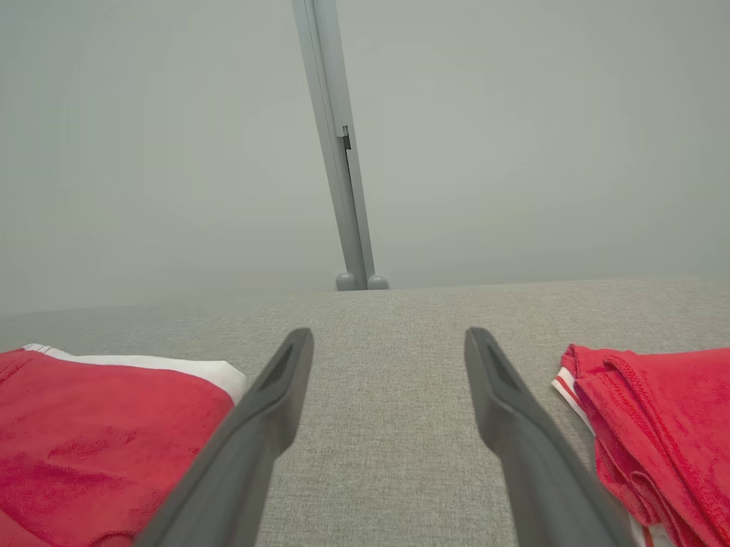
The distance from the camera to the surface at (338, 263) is 75.1 cm.
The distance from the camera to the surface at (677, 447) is 15.8 cm.
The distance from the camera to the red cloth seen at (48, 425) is 20.0 cm.
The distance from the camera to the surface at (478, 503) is 17.5 cm.
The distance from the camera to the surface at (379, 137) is 61.5 cm.
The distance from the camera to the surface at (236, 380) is 25.3 cm.
